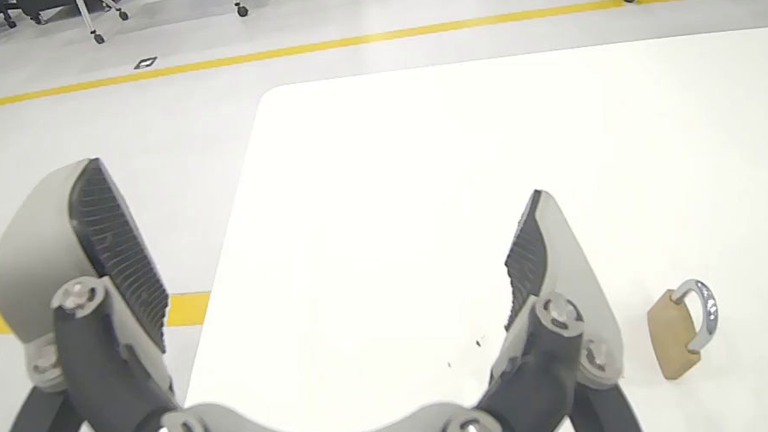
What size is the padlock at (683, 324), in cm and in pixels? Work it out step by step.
Physical size ≈ 4.1 cm
Endpoints: (672, 290), (697, 362)
Apparent size = √((697 − 672)² + (362 − 290)²) = 76 px
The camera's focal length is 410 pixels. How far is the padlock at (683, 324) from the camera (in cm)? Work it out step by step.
Depth = focal length × physical size ÷ apparent size = 410 × 4.1 ÷ 76 = 22.1 cm
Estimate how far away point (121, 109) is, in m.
2.061
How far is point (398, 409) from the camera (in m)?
0.258
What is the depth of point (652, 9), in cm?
190.8
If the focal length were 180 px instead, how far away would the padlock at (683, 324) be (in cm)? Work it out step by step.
Depth = focal length × physical size ÷ apparent size = 180 × 4.1 ÷ 76 = 9.7 cm
